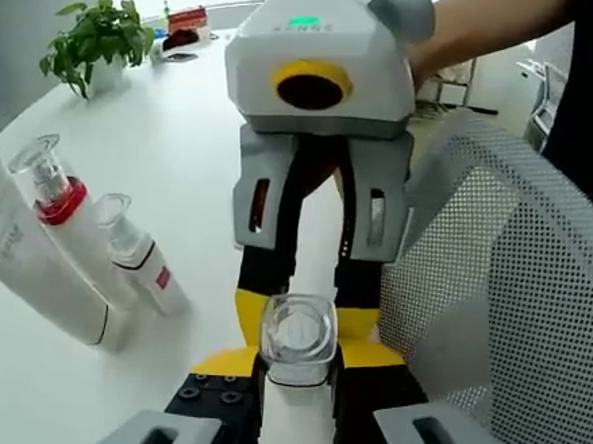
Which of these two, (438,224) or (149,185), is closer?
(438,224)

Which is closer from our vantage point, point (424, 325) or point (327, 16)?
point (327, 16)

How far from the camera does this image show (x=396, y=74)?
0.277 feet

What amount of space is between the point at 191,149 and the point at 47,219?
306mm

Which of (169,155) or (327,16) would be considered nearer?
(327,16)

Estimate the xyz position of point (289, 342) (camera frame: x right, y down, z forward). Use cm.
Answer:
(-0.2, 4.2, 9.4)

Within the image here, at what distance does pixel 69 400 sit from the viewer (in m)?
0.153

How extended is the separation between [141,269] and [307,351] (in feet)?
0.432

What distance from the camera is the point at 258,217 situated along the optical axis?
141 millimetres

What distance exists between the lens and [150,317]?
0.224 metres

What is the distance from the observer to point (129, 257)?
158 mm

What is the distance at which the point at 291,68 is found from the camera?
0.080 metres

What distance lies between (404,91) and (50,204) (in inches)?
8.20

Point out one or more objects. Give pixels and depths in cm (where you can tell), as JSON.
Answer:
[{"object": "white tube", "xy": [15, 243]}, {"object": "potted plant", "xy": [91, 35], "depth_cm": 52.3}, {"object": "red collar", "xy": [60, 205], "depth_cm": 13.9}, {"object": "clear cap", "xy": [299, 340]}, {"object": "small clear-capped bottle", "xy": [137, 267]}]

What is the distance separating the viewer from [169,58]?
90.2cm

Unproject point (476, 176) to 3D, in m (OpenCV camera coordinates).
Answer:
(0.142, -0.034, 0.190)

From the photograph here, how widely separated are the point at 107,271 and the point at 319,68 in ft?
0.687

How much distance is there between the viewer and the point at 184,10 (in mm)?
1146
